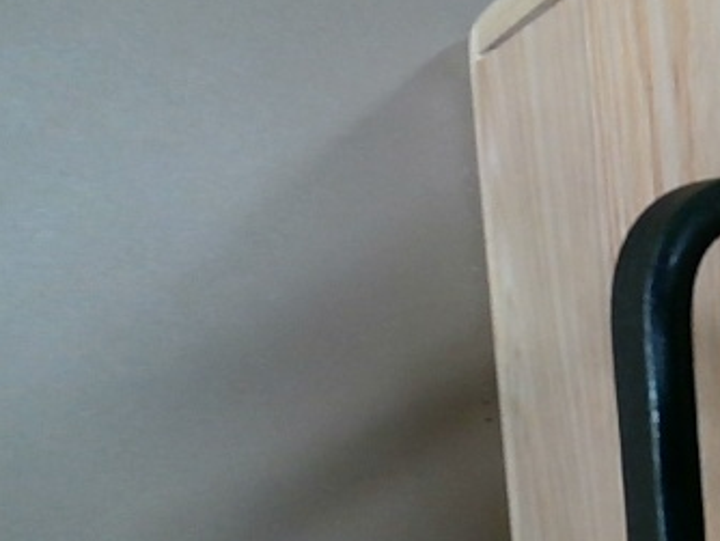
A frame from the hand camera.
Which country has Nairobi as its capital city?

Nairobi is the capital city of Kenya.

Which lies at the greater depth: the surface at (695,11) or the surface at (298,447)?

the surface at (298,447)

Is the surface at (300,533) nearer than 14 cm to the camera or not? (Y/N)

N

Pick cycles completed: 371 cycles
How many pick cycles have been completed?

371 cycles

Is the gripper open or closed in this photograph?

The photograph does not clearly show a gripper's jaws, so it is not possible to determine whether it is open or closed.

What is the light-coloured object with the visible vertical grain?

It appears to be a wooden board or panel.

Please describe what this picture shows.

The picture shows a pale wooden board with a curved black bar in front of it on the right, beside a plain grey surface crossed by soft shadows.

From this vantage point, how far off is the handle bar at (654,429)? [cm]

approximately 11 cm

